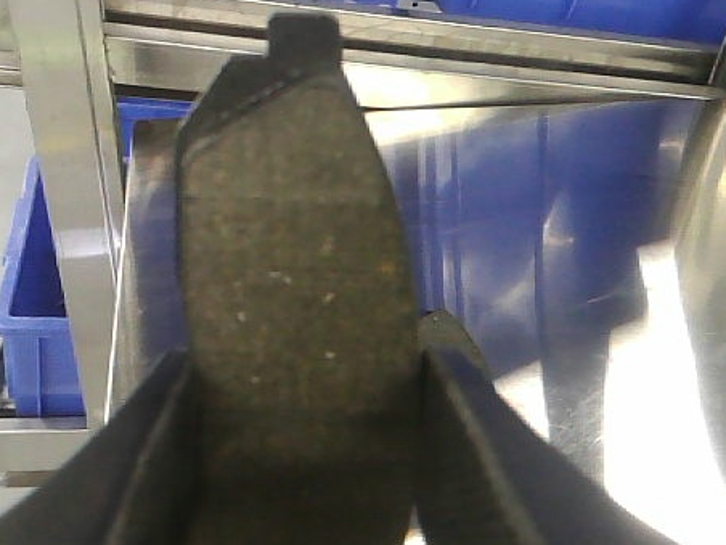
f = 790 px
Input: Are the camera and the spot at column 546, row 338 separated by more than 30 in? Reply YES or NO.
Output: NO
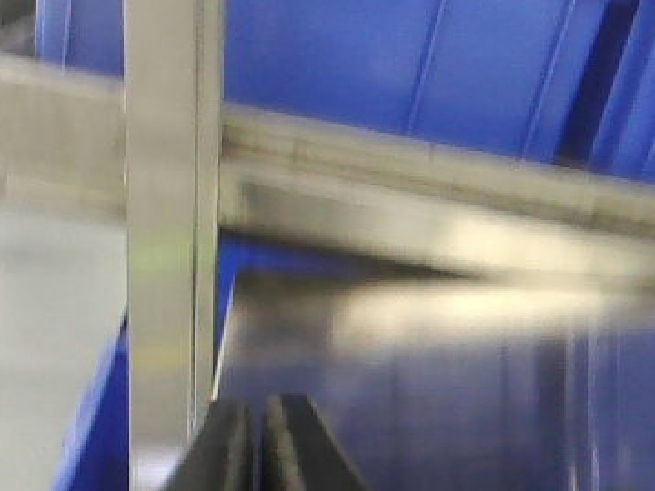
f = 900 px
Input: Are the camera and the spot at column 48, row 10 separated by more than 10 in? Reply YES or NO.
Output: YES
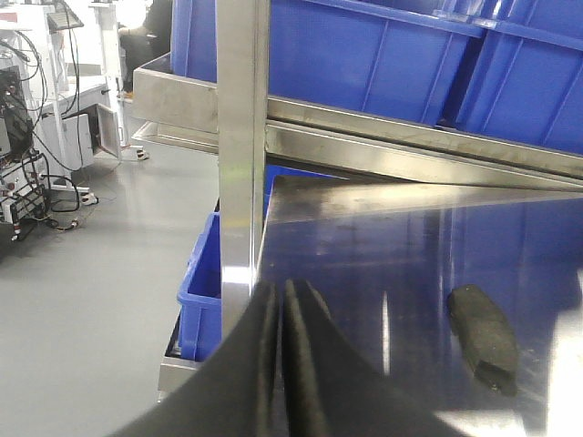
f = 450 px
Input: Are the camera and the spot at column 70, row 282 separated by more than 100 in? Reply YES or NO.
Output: NO
